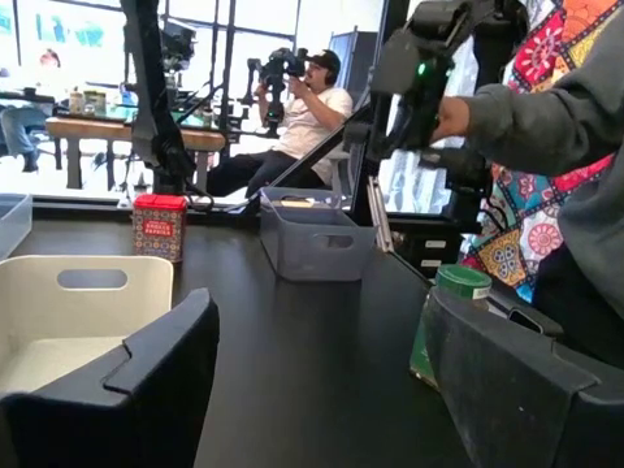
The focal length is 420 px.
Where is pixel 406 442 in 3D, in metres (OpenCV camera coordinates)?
(0.068, 0.151, 0.308)

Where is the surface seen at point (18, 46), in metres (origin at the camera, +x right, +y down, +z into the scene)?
(-1.916, -1.229, 2.597)

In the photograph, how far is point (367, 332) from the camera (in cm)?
44.6

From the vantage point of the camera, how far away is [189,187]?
2.287 feet

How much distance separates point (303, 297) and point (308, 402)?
20.2cm

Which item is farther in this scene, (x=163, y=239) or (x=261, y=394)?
(x=163, y=239)

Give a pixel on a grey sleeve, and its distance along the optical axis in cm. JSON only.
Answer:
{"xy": [589, 117], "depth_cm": 48.2}

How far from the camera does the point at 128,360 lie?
6.5cm

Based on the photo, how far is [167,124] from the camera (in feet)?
2.037

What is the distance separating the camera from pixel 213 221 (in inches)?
28.65

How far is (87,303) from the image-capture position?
1.172ft

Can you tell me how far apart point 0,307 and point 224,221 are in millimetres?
438

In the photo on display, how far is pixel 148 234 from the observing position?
54.3 cm

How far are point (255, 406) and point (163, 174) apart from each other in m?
0.448

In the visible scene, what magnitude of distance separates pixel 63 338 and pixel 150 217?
214 millimetres

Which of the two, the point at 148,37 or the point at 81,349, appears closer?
the point at 81,349

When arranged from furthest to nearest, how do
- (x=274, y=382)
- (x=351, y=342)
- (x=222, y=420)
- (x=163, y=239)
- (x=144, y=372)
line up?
(x=163, y=239) > (x=351, y=342) > (x=274, y=382) > (x=222, y=420) > (x=144, y=372)

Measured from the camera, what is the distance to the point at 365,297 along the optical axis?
1.778ft
